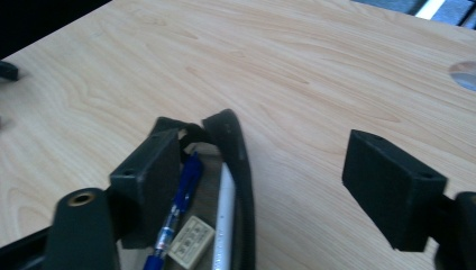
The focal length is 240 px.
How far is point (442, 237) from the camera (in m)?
0.065
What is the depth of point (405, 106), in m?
0.244
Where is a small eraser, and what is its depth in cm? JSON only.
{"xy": [190, 240], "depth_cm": 18.0}
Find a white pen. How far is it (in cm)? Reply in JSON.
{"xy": [225, 218], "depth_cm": 18.8}
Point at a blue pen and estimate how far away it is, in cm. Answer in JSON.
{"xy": [180, 210], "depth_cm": 19.5}
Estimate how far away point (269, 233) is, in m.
0.189
